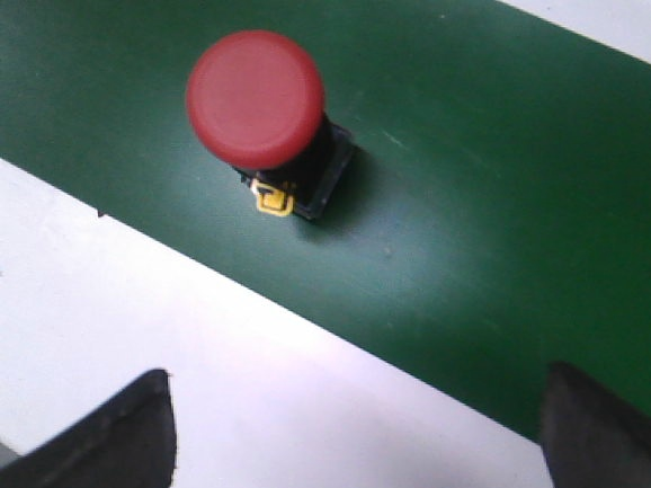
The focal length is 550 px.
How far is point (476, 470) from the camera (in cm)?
27.3
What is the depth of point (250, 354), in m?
0.288
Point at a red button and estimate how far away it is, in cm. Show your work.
Location: (253, 100)
Edges: (207, 50), (305, 148)
Size in pixels = √((305 - 207)² + (148 - 50)²) = 139 px
True size ≈ 3.3 cm
Depth = focal length · true size / size in pixels = 550 · 3.3 / 139 = 13.1 cm
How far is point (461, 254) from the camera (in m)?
0.215
